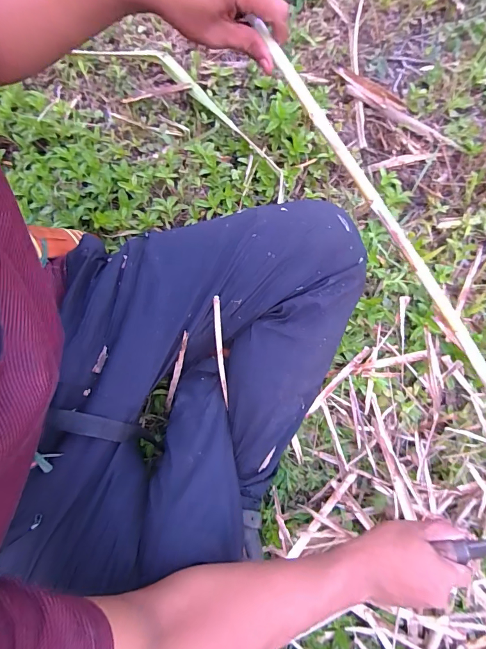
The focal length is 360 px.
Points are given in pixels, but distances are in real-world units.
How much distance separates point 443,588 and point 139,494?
0.347m

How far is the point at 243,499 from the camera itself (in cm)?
48.4

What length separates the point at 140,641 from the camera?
28.3 centimetres

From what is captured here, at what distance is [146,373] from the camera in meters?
0.440

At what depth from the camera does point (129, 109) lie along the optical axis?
68.4 centimetres

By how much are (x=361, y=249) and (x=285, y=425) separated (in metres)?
0.240

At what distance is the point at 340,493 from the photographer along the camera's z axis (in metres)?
0.506

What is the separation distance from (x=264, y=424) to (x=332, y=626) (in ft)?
1.027

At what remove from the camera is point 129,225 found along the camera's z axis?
0.594 m

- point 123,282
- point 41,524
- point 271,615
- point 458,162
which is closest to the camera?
point 271,615

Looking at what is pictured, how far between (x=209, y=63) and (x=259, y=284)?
526 mm

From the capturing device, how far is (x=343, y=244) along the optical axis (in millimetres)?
408

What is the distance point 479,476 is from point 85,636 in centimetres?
53.4

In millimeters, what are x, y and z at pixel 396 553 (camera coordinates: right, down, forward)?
(158, 236, 363)

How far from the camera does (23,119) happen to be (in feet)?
2.052

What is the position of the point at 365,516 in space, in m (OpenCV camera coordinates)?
(0.173, 0.271, 0.498)

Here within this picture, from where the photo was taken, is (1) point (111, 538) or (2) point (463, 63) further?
(2) point (463, 63)

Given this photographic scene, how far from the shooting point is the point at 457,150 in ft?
2.131

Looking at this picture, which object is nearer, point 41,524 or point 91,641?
point 91,641

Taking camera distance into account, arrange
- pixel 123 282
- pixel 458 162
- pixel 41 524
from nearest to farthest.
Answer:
pixel 41 524 < pixel 123 282 < pixel 458 162

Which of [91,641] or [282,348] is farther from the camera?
[282,348]

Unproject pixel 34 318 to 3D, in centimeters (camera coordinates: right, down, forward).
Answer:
(-17.1, -0.5, 29.3)

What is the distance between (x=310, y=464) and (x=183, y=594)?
0.280 m
